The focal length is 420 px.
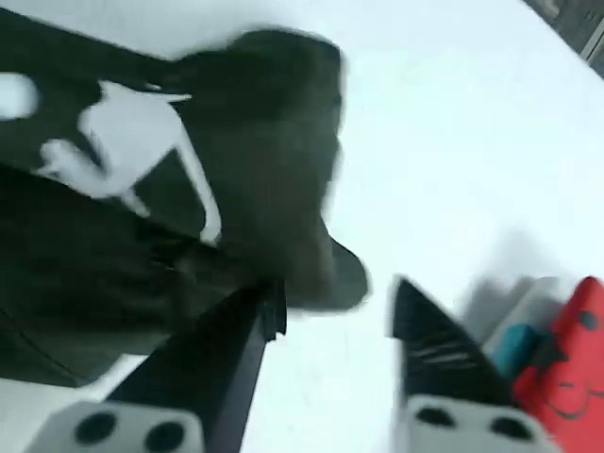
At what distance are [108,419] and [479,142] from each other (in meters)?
0.25

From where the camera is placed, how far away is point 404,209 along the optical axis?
24.7 cm

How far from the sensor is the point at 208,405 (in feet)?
0.27

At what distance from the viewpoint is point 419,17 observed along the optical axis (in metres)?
0.26

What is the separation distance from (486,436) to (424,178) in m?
0.19

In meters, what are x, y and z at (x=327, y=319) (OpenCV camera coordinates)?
(0.009, 0.051, 0.233)

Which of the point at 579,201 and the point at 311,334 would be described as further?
the point at 579,201

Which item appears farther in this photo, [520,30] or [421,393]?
[520,30]

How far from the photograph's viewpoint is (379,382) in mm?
236

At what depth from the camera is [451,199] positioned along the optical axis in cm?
25.4

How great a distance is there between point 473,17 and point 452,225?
0.13 m

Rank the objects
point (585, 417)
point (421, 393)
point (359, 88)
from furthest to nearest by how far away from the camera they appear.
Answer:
point (359, 88) > point (585, 417) > point (421, 393)

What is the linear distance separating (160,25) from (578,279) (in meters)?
0.29

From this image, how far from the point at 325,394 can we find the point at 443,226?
11.7 cm

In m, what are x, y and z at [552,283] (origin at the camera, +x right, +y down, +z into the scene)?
(0.142, 0.034, 0.253)

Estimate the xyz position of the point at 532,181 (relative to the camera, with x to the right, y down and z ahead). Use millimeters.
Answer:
(137, -28, 266)

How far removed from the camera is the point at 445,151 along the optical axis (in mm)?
256

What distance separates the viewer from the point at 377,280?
0.789 ft

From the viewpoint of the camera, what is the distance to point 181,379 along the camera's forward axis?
0.09m

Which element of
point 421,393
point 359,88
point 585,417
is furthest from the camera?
point 359,88

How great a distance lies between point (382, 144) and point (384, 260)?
0.07 meters

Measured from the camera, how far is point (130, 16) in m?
0.22

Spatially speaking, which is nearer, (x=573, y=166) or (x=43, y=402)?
(x=43, y=402)
